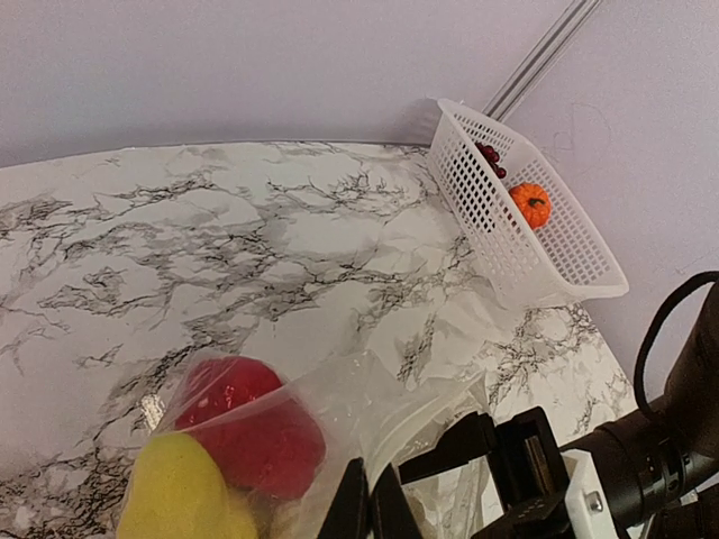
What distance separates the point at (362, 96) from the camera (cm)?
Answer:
~47.7 centimetres
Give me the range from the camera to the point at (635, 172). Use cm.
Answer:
~51.6 centimetres
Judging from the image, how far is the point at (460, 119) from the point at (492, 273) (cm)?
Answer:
~25.8 centimetres
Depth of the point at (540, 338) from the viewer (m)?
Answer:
~0.471 metres
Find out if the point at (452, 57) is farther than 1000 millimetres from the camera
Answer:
no
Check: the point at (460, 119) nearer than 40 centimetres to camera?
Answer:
no
